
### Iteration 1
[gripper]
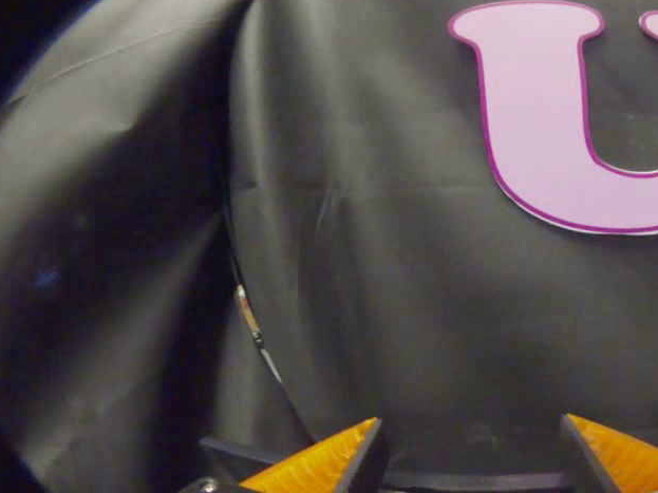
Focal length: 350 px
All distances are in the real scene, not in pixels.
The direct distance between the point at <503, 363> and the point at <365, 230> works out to 22.5 centimeters.
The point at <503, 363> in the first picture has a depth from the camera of 32.1 centimeters.

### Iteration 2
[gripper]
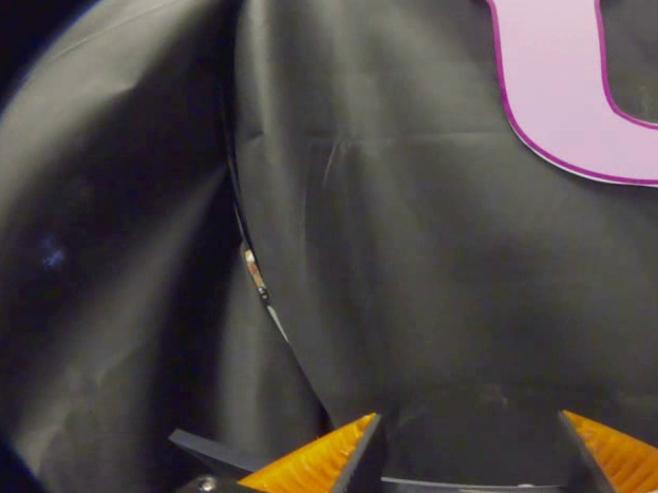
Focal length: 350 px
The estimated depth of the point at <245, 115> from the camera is 31.4 centimeters.
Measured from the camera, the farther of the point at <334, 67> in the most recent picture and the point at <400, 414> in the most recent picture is the point at <400, 414> in the most recent picture.
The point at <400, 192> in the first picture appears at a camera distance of 34.0 centimeters.
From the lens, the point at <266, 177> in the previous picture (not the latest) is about 34.0 centimeters away.
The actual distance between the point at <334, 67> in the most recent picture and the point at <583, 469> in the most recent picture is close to 35.3 centimeters.
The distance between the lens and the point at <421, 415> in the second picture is 35.5 centimeters.
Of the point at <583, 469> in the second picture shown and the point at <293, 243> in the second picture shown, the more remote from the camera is the point at <293, 243> in the second picture shown.
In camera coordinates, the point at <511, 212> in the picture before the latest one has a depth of 29.4 centimeters.
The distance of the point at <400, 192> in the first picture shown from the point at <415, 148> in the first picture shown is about 5.3 centimeters.
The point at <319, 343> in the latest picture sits 38.0 centimeters from the camera.
